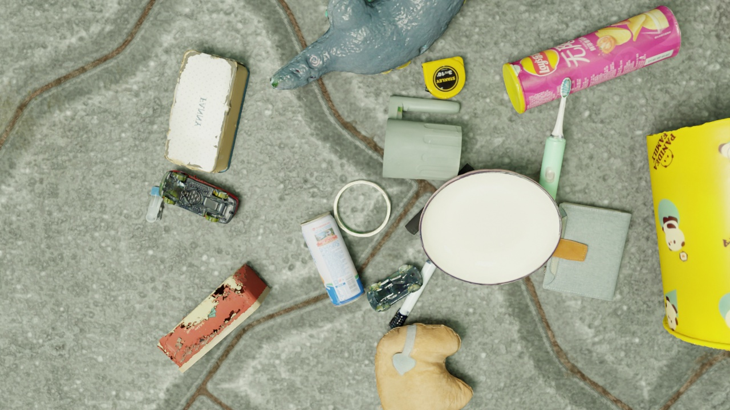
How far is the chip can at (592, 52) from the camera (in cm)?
69.8
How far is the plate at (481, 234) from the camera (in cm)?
73.5
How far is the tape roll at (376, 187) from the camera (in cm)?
78.6
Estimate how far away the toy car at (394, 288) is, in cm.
78.4
